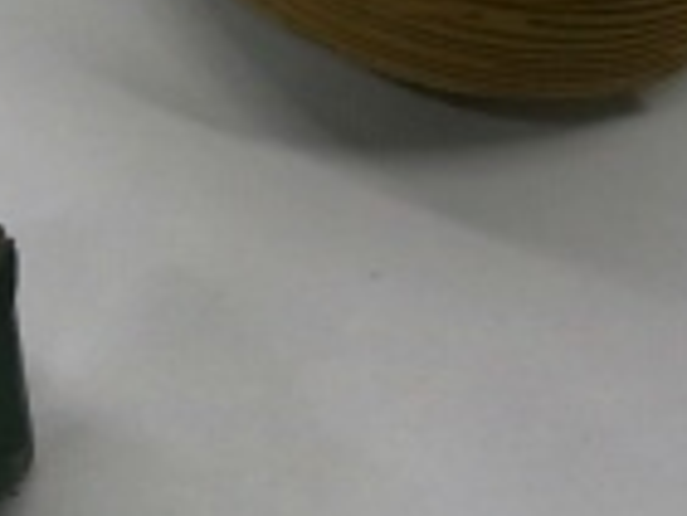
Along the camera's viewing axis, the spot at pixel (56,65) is 0.124 m out.
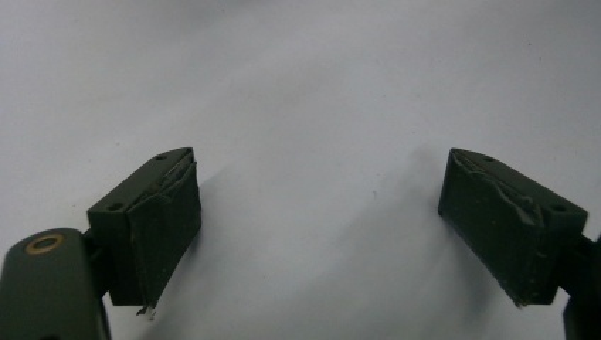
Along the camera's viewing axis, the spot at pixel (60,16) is 0.140 m out.
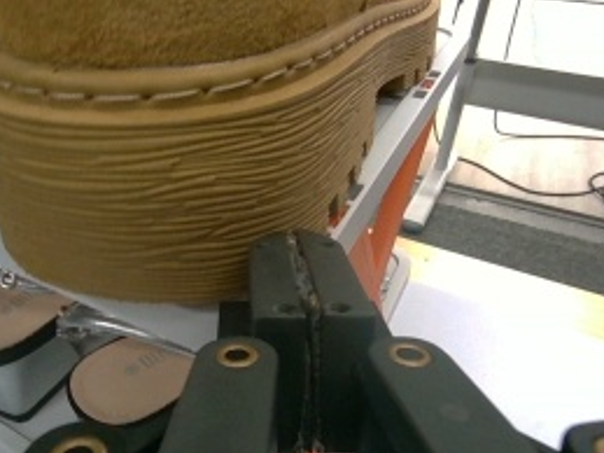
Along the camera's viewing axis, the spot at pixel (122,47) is 0.097 m out.
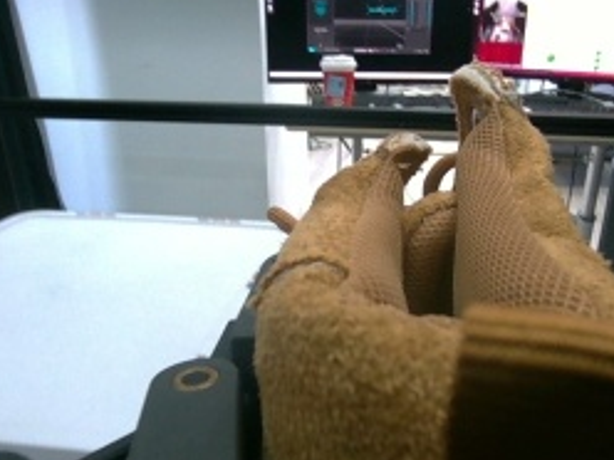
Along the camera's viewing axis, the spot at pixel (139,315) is 0.305 m out.
